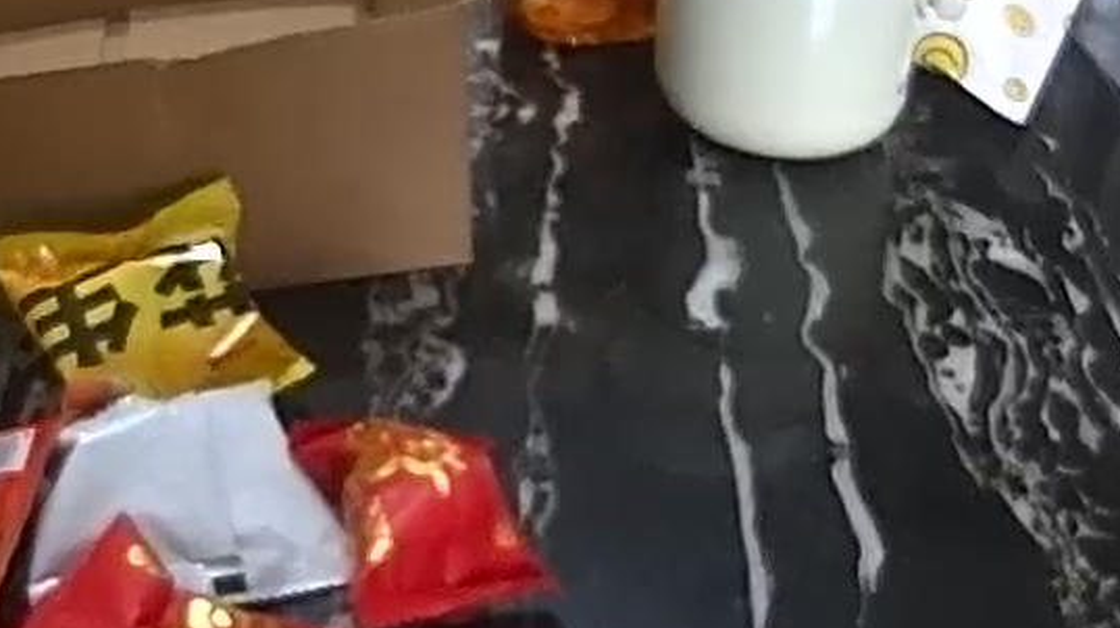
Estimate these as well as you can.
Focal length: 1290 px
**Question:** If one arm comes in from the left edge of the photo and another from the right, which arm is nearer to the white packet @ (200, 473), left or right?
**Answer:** left

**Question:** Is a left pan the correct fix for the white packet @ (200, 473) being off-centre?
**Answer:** yes

